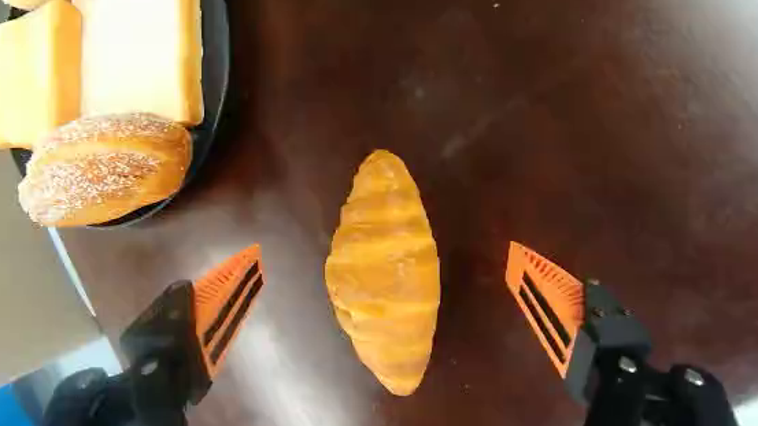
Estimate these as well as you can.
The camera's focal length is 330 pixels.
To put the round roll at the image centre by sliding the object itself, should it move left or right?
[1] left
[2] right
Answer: 2
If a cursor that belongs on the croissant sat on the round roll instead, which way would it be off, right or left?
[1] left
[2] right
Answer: 1
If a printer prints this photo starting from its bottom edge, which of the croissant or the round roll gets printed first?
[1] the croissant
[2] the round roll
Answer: 1
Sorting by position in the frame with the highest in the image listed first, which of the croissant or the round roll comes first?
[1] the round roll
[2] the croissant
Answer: 1
